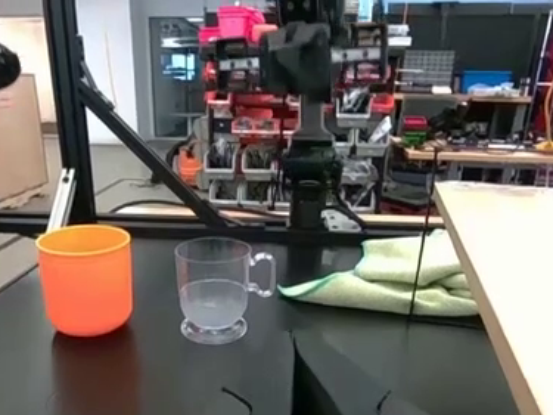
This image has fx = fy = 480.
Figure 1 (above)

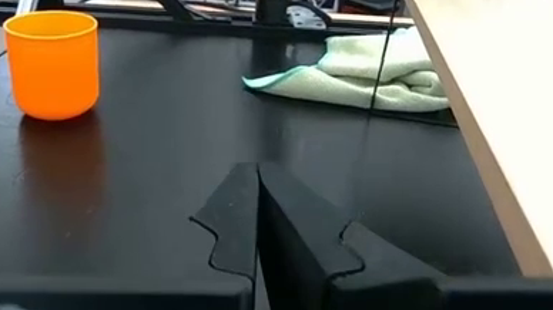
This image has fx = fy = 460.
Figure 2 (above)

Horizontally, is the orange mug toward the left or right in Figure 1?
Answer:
Left
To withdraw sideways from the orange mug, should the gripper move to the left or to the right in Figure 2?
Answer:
Right
